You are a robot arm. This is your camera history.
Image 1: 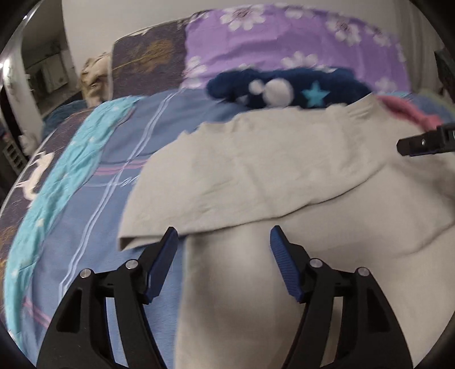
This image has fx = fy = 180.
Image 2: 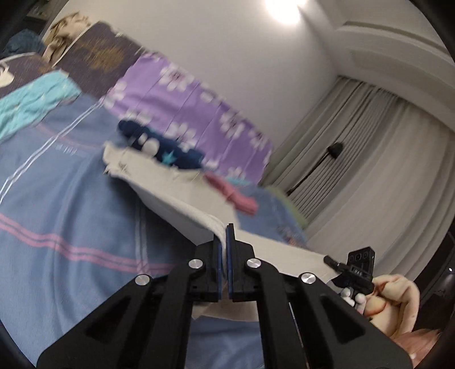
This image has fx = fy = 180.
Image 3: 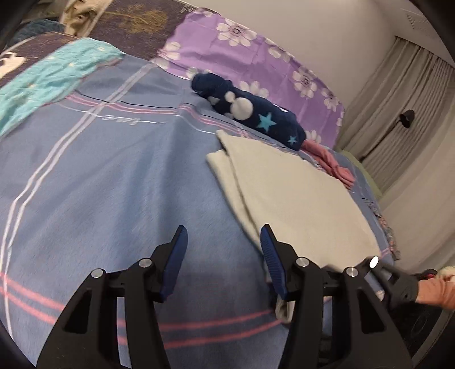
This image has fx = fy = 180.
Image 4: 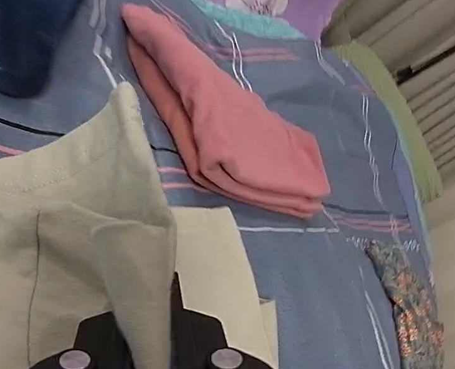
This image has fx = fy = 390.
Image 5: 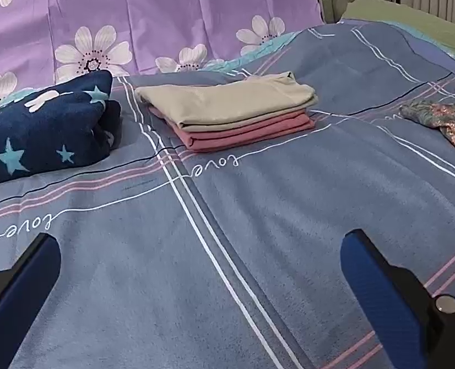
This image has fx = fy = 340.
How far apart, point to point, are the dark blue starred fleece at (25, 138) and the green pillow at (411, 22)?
1090 mm
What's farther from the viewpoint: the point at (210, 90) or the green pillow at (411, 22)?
the green pillow at (411, 22)
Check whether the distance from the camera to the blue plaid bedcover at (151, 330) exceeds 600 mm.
no
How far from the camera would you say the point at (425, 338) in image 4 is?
487 mm
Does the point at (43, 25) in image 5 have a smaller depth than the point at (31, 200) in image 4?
no
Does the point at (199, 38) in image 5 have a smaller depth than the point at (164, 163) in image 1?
no
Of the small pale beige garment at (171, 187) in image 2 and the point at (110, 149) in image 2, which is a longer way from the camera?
the small pale beige garment at (171, 187) in image 2
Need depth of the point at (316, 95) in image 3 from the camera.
1060 mm
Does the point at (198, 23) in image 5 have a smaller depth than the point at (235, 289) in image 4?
no
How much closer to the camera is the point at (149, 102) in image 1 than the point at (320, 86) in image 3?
593 mm
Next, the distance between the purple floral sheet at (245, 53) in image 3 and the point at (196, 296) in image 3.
1095 mm
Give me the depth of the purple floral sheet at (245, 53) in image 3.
800 mm
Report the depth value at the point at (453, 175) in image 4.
1049 mm
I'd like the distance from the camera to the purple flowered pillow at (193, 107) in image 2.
1124 mm
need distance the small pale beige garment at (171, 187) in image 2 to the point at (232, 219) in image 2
230 mm
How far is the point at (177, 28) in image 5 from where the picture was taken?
972 mm
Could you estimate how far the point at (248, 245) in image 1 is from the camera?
129 mm
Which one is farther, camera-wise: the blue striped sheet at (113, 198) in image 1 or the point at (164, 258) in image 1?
the blue striped sheet at (113, 198) in image 1
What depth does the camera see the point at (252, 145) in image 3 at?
304 mm
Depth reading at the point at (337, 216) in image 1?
134 mm
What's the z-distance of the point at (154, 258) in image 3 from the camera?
80 mm
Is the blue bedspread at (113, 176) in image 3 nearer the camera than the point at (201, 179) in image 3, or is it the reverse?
the blue bedspread at (113, 176) in image 3
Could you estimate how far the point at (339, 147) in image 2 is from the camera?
1205 mm
